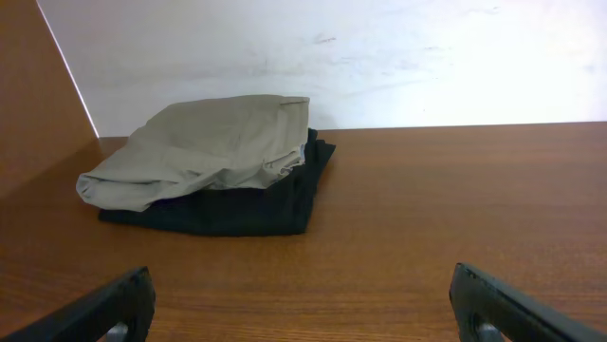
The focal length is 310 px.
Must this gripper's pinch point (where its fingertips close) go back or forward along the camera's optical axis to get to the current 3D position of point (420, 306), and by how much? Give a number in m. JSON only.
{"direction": "forward", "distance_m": 0.176}

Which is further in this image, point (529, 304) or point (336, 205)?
point (336, 205)

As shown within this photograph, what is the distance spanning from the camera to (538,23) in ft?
1.631

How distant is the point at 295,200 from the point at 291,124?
0.164 metres

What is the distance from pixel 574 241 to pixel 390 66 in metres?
0.376

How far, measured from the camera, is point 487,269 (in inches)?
11.77

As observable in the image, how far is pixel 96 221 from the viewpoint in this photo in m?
0.417

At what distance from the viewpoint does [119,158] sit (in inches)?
16.02

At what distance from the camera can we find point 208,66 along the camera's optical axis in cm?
58.8

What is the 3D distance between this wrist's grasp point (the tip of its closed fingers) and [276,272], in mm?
234

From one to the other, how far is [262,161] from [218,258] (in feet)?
0.429

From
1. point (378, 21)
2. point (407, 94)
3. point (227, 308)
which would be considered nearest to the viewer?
point (227, 308)

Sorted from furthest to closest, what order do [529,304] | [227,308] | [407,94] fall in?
[407,94] → [227,308] → [529,304]

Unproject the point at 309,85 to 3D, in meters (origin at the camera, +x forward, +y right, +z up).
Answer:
(0.587, 0.009, 0.164)

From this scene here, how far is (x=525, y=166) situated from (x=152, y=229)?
532 millimetres

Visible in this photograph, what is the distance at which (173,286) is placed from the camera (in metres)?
0.311

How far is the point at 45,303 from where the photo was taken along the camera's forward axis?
30.5 cm

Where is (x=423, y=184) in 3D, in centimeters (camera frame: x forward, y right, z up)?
(43.4, 16.7, -1.8)

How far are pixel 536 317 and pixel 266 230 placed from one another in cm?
30.7

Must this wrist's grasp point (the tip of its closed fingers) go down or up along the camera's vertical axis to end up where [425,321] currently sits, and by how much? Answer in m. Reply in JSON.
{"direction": "down", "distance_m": 0.093}

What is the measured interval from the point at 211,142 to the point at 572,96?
633 millimetres

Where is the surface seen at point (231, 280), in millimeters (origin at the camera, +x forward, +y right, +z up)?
(311, -74, -110)

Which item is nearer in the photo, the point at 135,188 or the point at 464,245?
the point at 464,245

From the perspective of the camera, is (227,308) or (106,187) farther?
(106,187)

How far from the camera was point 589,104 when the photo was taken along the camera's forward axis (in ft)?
1.818

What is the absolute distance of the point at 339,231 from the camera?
14.36 inches

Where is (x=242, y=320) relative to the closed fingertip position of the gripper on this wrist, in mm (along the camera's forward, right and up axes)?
(177, -54, -98)
